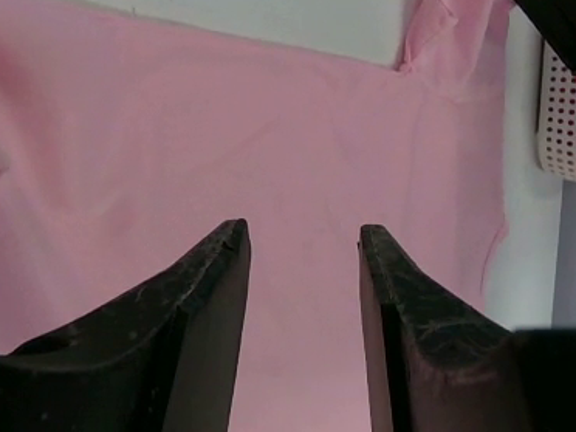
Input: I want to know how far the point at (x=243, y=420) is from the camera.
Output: Roughly 13 inches.
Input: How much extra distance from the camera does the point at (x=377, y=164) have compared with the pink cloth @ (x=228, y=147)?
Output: Roughly 4 inches.
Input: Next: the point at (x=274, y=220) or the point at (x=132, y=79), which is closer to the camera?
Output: The point at (x=132, y=79).
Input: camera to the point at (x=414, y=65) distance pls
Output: Roughly 16 inches.
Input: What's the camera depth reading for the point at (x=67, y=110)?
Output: Roughly 9 inches.
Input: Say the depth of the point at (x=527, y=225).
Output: Roughly 27 inches.
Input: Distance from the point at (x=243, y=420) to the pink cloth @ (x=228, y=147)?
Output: Roughly 6 inches.
